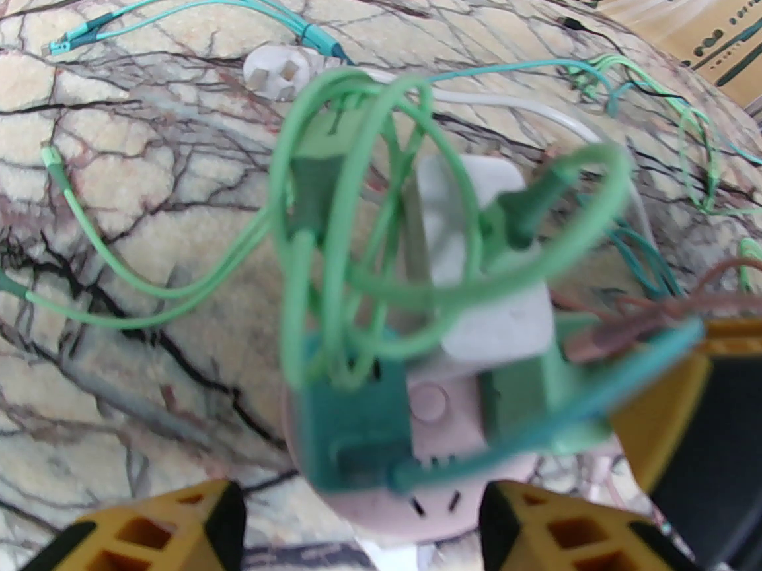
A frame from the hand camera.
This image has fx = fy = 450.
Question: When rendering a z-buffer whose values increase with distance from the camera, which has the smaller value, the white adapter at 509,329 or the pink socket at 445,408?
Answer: The white adapter

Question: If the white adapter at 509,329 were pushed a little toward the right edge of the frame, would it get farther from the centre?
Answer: Yes

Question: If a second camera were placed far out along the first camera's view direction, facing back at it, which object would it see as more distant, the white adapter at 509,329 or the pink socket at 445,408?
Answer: The white adapter

